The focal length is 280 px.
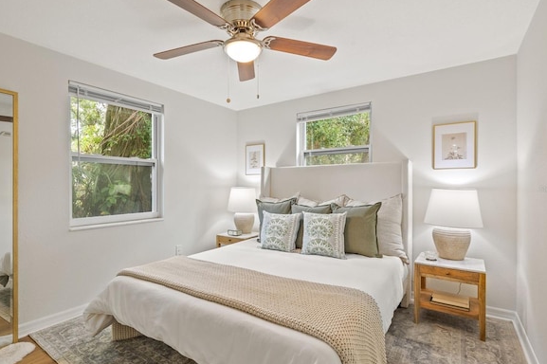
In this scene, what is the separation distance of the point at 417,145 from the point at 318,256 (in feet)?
5.56

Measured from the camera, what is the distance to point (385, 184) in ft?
10.4

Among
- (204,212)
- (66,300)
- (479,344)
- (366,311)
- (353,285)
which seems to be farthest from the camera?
(204,212)

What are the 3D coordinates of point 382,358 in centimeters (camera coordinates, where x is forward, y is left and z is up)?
(151, -59, -96)

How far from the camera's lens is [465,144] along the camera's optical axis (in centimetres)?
286

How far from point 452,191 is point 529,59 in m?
1.15

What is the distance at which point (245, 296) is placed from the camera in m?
1.66

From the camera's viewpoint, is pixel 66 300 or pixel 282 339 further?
pixel 66 300

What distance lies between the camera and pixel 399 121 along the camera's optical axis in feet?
10.7

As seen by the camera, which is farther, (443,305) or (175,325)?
(443,305)

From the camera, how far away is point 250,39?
192 centimetres

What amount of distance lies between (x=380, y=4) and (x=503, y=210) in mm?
2210

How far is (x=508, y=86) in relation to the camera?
2695 millimetres

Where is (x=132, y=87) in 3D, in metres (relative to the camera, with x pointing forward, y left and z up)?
(3.23, 1.62, 1.08)

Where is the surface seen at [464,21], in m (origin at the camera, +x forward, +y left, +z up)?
(2.16, -1.43, 1.21)

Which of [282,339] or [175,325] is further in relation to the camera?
[175,325]

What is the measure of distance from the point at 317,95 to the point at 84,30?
2641 millimetres

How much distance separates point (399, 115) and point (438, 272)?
175cm

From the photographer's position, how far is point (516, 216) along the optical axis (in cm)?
264

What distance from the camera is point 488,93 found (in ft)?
9.12

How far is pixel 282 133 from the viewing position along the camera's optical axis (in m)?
4.17

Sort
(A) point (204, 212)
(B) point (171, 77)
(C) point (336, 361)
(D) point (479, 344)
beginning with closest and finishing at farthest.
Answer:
(C) point (336, 361), (D) point (479, 344), (B) point (171, 77), (A) point (204, 212)

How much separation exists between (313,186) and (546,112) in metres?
2.28
